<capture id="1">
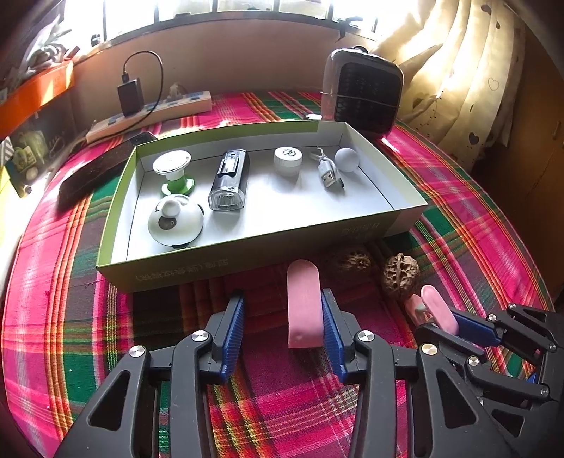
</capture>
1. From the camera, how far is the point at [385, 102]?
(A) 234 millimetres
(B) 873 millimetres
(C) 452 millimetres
A
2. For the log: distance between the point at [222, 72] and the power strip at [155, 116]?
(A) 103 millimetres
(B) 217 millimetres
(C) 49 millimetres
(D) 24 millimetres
B
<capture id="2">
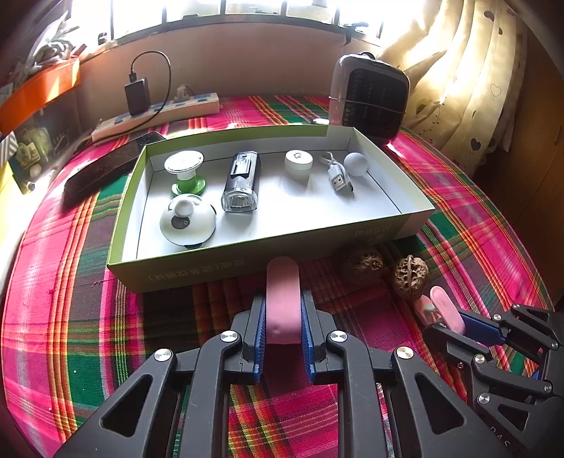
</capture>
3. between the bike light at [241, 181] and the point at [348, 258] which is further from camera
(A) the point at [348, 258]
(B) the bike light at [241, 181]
B
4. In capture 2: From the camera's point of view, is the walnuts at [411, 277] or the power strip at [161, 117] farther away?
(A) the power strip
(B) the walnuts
A
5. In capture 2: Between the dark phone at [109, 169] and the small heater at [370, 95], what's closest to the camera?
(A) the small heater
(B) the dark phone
B
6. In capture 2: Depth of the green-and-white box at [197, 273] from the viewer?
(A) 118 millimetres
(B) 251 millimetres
A
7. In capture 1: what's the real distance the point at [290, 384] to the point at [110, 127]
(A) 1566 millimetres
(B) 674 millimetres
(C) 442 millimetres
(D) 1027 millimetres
C
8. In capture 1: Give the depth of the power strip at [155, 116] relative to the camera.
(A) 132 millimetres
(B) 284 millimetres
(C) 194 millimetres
B
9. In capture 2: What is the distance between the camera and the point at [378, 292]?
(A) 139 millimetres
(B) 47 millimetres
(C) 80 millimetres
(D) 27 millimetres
A
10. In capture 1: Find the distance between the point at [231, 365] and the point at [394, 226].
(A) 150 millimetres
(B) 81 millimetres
A
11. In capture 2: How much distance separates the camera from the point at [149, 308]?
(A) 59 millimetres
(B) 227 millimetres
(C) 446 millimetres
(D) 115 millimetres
D
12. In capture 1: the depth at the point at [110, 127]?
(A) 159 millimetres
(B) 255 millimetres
B
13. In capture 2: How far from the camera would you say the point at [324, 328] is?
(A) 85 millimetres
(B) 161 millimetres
A
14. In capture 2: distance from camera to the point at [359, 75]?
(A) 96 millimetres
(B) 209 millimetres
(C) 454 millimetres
B
